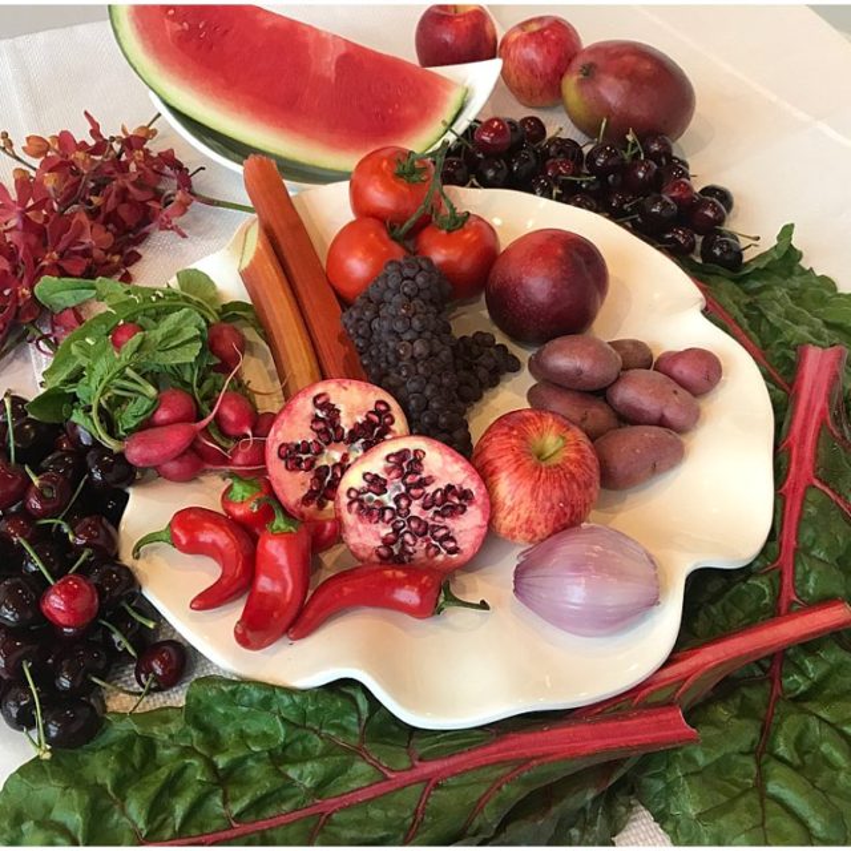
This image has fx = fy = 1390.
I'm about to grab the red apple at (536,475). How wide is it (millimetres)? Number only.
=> 72
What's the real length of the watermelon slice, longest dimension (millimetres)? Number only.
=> 255
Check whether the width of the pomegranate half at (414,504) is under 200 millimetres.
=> Yes
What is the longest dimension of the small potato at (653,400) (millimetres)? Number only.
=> 58
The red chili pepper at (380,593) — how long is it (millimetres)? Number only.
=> 100
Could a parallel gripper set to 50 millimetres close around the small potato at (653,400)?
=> Yes
